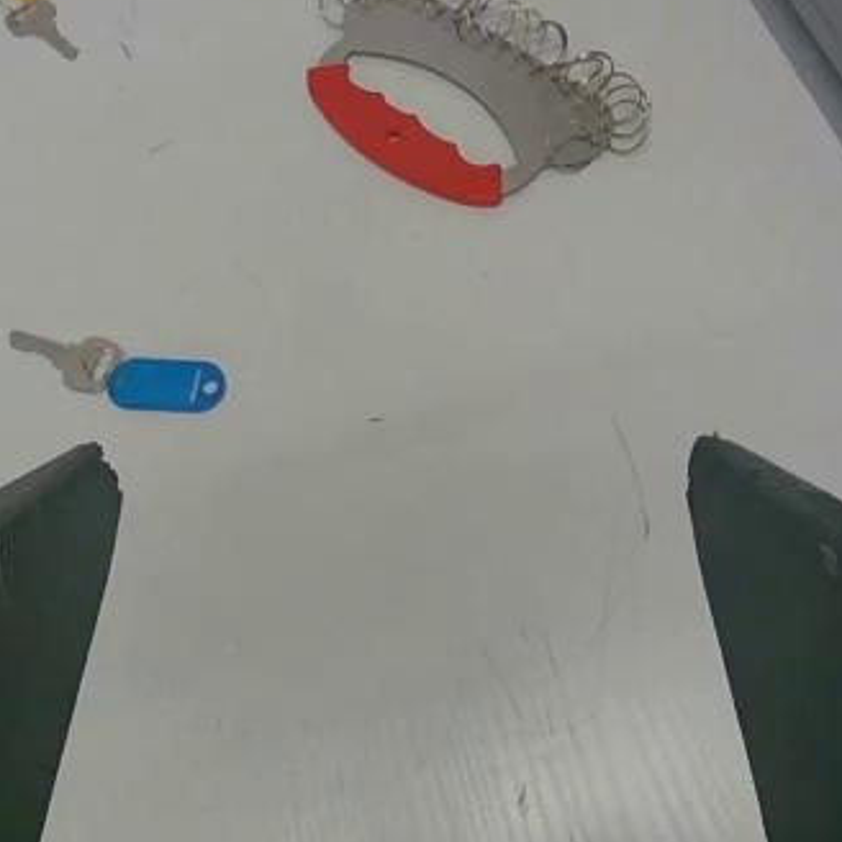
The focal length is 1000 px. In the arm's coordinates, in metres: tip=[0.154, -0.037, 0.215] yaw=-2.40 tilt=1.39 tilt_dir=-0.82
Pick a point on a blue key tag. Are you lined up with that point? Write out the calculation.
Blue key tag: at (180, 386)
Where the gripper would land, going straight down: (473, 700)
Error right in the picture: about -0.111 m
Error up in the picture: about 0.120 m
Picture right, in the arm's axes = (cos(yaw), sin(yaw)) = (cos(-2.40), sin(-2.40)) = (-0.737, -0.675)
Picture up, in the arm's axes = (-sin(yaw), cos(yaw)) = (0.675, -0.737)
Move = error right * picture right + error up * picture up = -0.111 * (-0.737, -0.675) + 0.120 * (0.675, -0.737) = (0.163, -0.014) m
Target = tip + move = (0.154, -0.037) + (0.163, -0.014) = (0.317, -0.051) m
Length of the move = sqrt(0.163^2 + (-0.014)^2) = 0.164 m
Lined up (within 0.02 m)? 0.164 >= 0.02, so no
